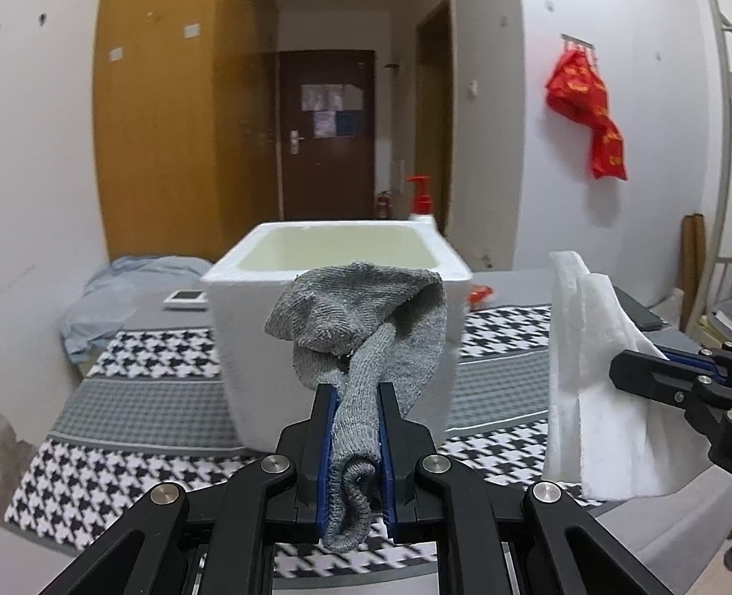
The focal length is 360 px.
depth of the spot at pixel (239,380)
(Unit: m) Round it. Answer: About 0.25 m.
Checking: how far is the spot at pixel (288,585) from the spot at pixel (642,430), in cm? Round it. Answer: About 22 cm.
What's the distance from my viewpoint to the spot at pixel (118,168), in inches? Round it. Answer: About 48 in.
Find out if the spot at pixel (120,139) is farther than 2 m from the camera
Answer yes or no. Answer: No.
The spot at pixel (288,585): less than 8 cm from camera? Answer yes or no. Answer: No.
